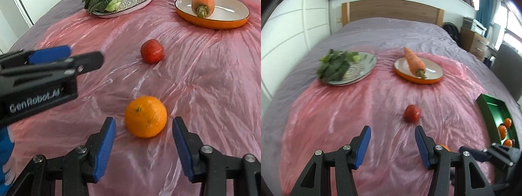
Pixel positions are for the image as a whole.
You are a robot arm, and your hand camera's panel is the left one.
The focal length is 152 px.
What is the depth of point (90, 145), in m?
0.082
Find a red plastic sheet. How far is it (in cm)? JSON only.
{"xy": [222, 73], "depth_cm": 17.5}
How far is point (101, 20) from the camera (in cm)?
32.4
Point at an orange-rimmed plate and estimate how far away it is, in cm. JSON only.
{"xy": [234, 20], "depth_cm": 22.2}
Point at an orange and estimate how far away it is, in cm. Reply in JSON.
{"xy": [146, 116], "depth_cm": 14.4}
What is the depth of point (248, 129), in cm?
12.6
